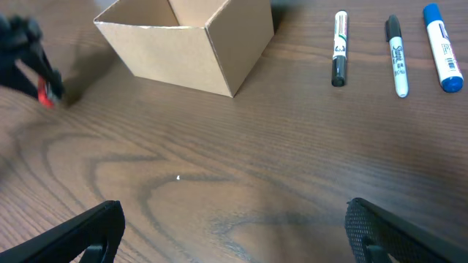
left/right + up/down from the gripper's centerline to the box at pixel (189, 43)
Answer in a sentence.
Aligning the claw with the box at pixel (189, 43) in the gripper's own frame takes 46 millimeters left and 51 millimeters up.

In the approach direction, what's the distance between the fingertips and the box at pixel (189, 43)? Answer in a sentence.
Depth-wise, along the approach, the box at pixel (189, 43) lies in front of the fingers by 192 millimeters.

